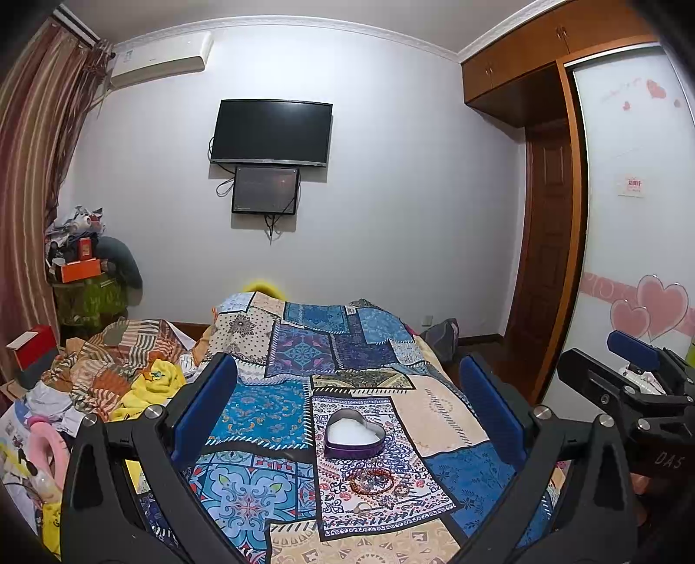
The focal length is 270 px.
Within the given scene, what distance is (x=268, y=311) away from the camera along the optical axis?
3.085ft

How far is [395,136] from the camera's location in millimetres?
1618

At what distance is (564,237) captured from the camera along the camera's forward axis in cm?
146.3

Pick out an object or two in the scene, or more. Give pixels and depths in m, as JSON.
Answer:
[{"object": "TV", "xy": [272, 132], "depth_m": 1.381}, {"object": "purple heart-shaped box", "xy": [355, 436], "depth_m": 0.379}, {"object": "patchwork bedspread", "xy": [452, 417], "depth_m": 0.466}]

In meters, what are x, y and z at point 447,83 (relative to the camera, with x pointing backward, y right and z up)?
(-1.595, 0.789, 1.557)

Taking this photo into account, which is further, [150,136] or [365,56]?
[365,56]

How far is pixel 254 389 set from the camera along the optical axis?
0.550 m

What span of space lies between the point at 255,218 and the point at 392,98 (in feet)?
4.119

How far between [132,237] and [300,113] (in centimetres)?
138.1

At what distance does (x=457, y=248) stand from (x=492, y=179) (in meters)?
0.682

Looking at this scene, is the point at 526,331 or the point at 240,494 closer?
the point at 240,494

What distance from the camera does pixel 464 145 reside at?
5.689ft

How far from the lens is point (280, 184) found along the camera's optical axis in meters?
1.471

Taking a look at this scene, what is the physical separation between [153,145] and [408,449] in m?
2.039

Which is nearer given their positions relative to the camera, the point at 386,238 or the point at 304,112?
the point at 304,112

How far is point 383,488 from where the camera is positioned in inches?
11.22

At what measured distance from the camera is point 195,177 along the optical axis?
1.398m

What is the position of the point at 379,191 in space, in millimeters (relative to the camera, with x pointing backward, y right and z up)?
(-1680, 206, 577)
